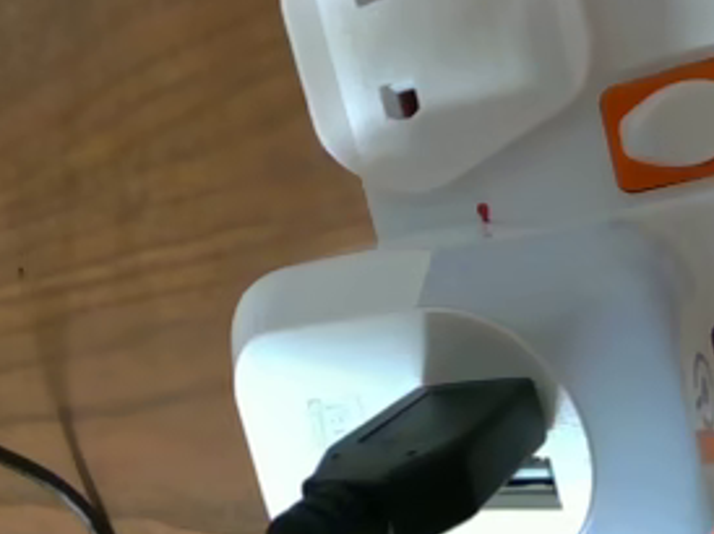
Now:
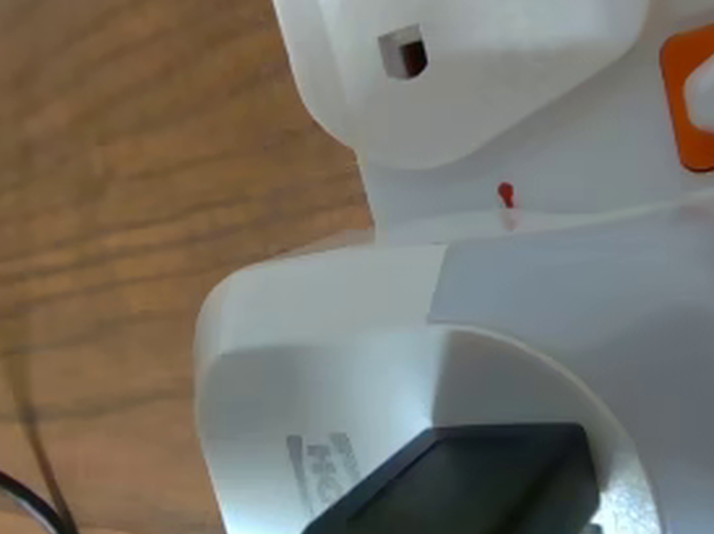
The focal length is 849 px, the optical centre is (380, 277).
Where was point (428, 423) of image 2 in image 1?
[419, 383]
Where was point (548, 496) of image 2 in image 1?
[502, 423]
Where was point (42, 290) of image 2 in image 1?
[82, 302]
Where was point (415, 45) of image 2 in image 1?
[409, 93]
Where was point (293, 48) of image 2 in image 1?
[310, 95]
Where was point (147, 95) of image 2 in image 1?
[179, 130]
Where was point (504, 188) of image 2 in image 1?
[482, 208]
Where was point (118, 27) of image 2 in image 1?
[155, 72]
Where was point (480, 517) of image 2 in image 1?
[453, 433]
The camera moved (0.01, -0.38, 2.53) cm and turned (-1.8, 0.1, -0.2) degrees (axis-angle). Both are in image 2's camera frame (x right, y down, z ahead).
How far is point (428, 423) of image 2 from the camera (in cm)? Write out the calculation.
In image 1: (419, 383)
Lens distortion: small
With the camera's turn undone = (419, 383) rotated by (1.8, -0.1, 0.2) degrees = (417, 356)
Parallax in y = 356 - 423 = -67 px
Pixels from centre = 356 - 277 = 79 px
Depth = (focal length * move down - pixels from centre * move ahead) / parallax = (849 * (-0.38) - 79 * 2.53) / (-67) = (-322.62 - 199.87) / (-67) = -522.49 / (-67) = 7.8 cm
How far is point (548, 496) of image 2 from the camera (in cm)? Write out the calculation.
In image 1: (502, 423)
Lens distortion: small
With the camera's turn undone = (502, 423) rotated by (1.8, -0.1, 0.2) degrees = (499, 396)
Parallax in y = 396 - 496 = -100 px
Pixels from centre = 396 - 277 = 119 px
Depth = (focal length * move down - pixels from centre * move ahead) / parallax = (849 * (-0.38) - 119 * 2.53) / (-100) = (-322.62 - 301.07) / (-100) = -623.69 / (-100) = 6.2 cm
